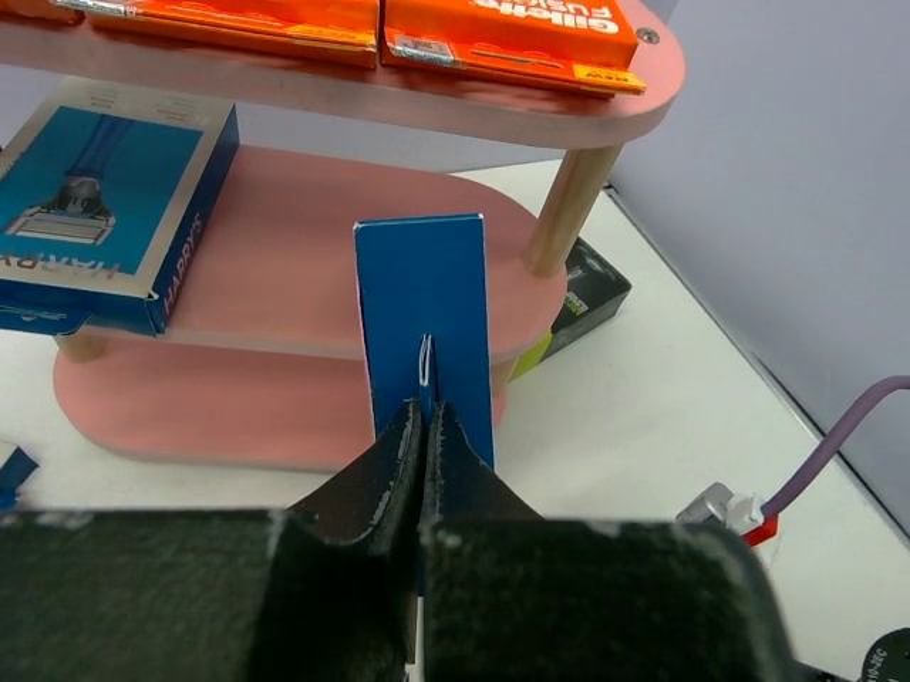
Q1. Without touching the camera, which way should the blue-and-white pack @ 107,199 be moved sideways so that it's centred horizontally in the frame?
[1] left
[2] right
A1. [2]

Q2. Which way does the blue-and-white pack @ 107,199 need to move relative to the camera to reach the blue pack @ 424,320, farther or closer?
[1] farther
[2] closer
A2. [2]

Q3. The blue pack @ 424,320 doesn't move. Which way, right or left, does the blue-and-white pack @ 107,199 need to travel in the image to reach it?
[1] right
[2] left
A3. [1]

Q4. Within the camera frame, is the blue pack @ 424,320 situated up or down from the blue-and-white pack @ 107,199?
[1] up
[2] down
A4. [2]

